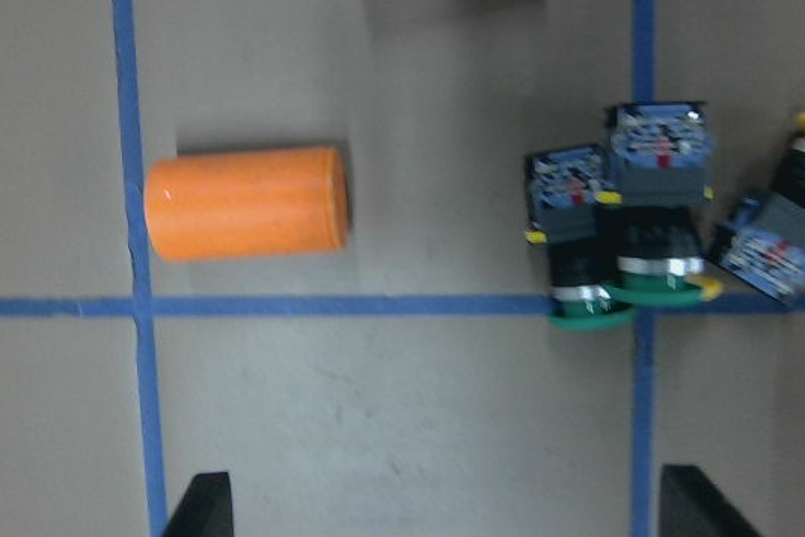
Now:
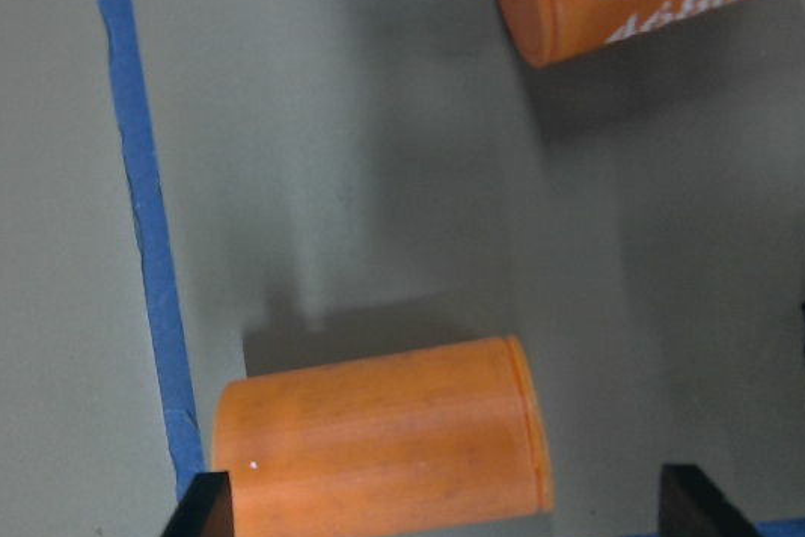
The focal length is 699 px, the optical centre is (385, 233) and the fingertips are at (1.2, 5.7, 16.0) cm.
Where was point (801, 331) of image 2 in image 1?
[522, 173]
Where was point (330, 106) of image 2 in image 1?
out of view
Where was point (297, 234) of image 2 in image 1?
[216, 77]
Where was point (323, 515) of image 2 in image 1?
[206, 234]
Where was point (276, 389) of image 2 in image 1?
[186, 162]
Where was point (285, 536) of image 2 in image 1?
[183, 245]
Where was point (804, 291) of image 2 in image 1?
[525, 148]
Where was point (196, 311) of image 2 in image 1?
[149, 122]
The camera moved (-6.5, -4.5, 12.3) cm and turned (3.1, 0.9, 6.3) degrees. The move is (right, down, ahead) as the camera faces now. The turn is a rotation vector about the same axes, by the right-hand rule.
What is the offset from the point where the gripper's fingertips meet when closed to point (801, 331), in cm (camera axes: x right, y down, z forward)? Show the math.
In image 1: (522, 173)
Lens distortion: small
Without the rotation = (522, 173) rotated by (-3.1, -0.9, -6.3) degrees = (505, 197)
Parallax in x = 505 - 801 = -296 px
Pixels from centre = 505 - 385 = 120 px
Depth = (focal length · move right - pixels from centre · move ahead) / parallax = (699 · (-6.5) - 120 · 12.3) / (-296) = (-4543.5 - 1476) / (-296) = -6019.5 / (-296) = 20.3 cm
Right of the camera = (x - centre x) · depth / focal length = (801 - 385) · 20.3 / 699 = 12.1 cm
Down from the camera = (y - centre y) · depth / focal length = (331 - 233) · 20.3 / 699 = 2.8 cm
From the fingertips = (right, down, depth) - fingertips = (12.1, 2.8, 20.3) - (1.2, 5.7, 16.0) = (10.9, -2.9, 4.3) cm
If I closed now, would that point be between the fingertips? no
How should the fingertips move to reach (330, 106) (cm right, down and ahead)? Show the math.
In image 1: out of view, so can't triangulate
Estimated depth ≈ 20.3 cm
Right of the camera = (x - centre x) · depth / focal length = (330 - 385) · 20.3 / 699 = -1.6 cm
Down from the camera = (y - centre y) · depth / focal length = (106 - 233) · 20.3 / 699 = -3.7 cm
From the fingertips = (right, down, depth) - fingertips = (-1.6, -3.7, 20.3) - (1.2, 5.7, 16.0) = (-2.8, -9.4, 4.3) cm
If I closed now, would that point be between the fingertips? no
